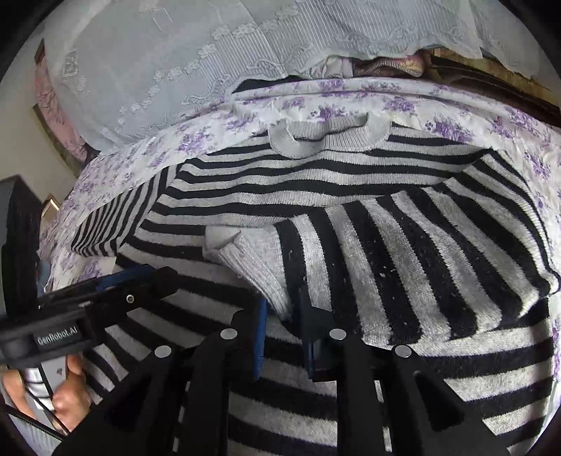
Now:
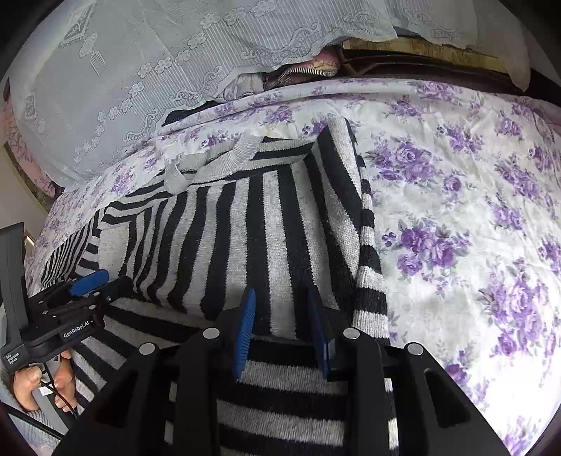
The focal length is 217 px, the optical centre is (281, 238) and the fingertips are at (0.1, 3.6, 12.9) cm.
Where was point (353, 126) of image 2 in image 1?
[470, 134]
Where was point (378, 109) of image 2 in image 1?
[484, 125]
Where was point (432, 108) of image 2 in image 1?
[518, 133]
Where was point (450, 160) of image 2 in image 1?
[533, 181]
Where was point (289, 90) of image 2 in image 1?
[405, 84]
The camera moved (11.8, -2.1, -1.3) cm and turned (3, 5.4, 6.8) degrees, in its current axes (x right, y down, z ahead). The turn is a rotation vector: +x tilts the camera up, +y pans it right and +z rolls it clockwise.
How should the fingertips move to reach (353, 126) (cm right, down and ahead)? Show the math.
In image 1: (470, 134)
Lens distortion: too large to triangulate
Depth ~ 20.4 cm
Right of the camera ~ 7.8 cm
Down from the camera ~ -12.2 cm
From the fingertips = (right, down, depth) - fingertips = (7.8, -12.2, 20.4) - (0.1, 3.6, 12.9) = (7.7, -15.8, 7.5) cm
Would closing now pinch that exact spot? no
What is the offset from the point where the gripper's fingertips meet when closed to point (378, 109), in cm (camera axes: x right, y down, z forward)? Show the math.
In image 1: (484, 125)
Lens distortion: too large to triangulate
Depth ~ 20.0 cm
Right of the camera ~ 11.3 cm
Down from the camera ~ -14.9 cm
From the fingertips = (right, down, depth) - fingertips = (11.3, -14.9, 20.0) - (0.1, 3.6, 12.9) = (11.2, -18.5, 7.1) cm
Would closing now pinch that exact spot? no
